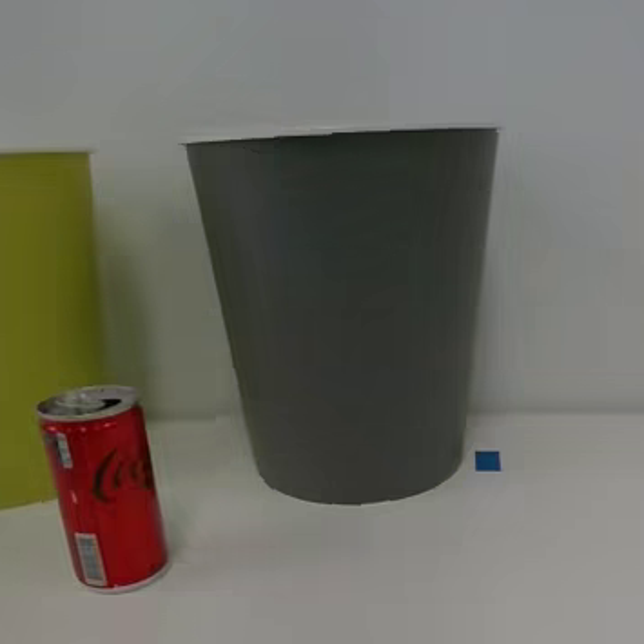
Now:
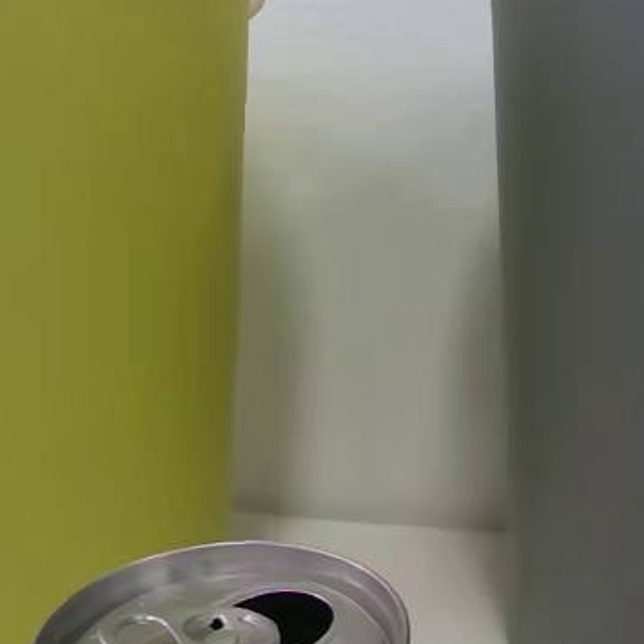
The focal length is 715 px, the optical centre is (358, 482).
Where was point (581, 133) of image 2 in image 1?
[218, 232]
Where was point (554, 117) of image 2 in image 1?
[210, 224]
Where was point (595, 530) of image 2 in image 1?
[256, 389]
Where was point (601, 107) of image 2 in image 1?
[220, 225]
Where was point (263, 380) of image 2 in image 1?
[126, 339]
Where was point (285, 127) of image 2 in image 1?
[120, 195]
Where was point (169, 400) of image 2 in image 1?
[69, 349]
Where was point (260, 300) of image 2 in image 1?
[118, 293]
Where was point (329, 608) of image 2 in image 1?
[120, 398]
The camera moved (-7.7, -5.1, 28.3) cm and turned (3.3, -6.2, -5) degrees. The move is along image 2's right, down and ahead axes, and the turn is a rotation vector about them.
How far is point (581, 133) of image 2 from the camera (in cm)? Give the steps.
Match in image 1: (218, 232)
Lens distortion: small
With the camera's turn undone = (218, 232) rotated by (-3.3, 6.2, 5) degrees = (318, 273)
Disparity in x = 318 - 581 = -263 px
Pixels from centre = 318 - 358 = -40 px
Depth = (focal length * move right - pixels from centre * move ahead) / disparity = (715 * (-7.7) - (-40) * 28.3) / (-263) = (-5505.5 - (-1132)) / (-263) = -4373.5 / (-263) = 16.6 cm
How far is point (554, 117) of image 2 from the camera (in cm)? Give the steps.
Match in image 1: (210, 224)
Lens distortion: small
With the camera's turn undone = (210, 224) rotated by (-3.3, 6.2, 5) degrees = (312, 265)
Disparity in x = 312 - 554 = -242 px
Pixels from centre = 312 - 358 = -46 px
Depth = (focal length * move right - pixels from centre * move ahead) / disparity = (715 * (-7.7) - (-46) * 28.3) / (-242) = (-5505.5 - (-1301.8)) / (-242) = -4203.7 / (-242) = 17.4 cm
